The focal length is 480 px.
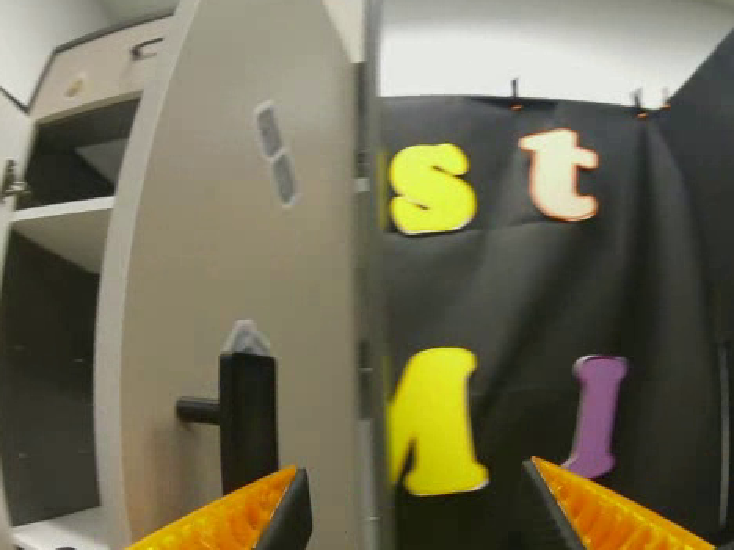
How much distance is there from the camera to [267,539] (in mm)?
101

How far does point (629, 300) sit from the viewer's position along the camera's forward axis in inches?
33.27

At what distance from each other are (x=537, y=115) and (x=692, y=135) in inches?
15.65

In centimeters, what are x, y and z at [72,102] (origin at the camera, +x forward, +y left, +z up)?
(51.5, 41.6, 28.2)

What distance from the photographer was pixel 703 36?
119.5 centimetres

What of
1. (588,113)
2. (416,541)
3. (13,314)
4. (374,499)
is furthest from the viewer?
(588,113)

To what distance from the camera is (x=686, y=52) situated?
115.9 centimetres

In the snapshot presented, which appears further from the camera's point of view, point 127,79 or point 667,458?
point 667,458

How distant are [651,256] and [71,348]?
1.115 meters

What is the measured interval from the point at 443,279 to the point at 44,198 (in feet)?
2.292

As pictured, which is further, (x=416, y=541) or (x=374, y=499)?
(x=416, y=541)

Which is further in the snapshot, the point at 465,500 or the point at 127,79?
the point at 465,500

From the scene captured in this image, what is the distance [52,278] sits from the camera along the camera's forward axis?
1.992 feet

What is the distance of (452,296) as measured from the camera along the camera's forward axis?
2.755ft

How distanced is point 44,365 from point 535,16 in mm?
1648

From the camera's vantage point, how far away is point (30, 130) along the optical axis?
0.510 metres

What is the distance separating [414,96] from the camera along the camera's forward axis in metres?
0.992

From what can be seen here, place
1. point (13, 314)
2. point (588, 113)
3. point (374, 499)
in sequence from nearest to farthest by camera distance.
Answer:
point (374, 499) → point (13, 314) → point (588, 113)

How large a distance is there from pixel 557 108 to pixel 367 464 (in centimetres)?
97.9

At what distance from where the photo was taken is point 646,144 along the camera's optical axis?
3.070 feet

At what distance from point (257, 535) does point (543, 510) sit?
8.0 centimetres

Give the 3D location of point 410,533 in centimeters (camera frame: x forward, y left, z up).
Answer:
(71.4, -6.9, -51.3)

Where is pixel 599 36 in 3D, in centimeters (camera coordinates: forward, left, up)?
(118.9, -72.6, 89.6)
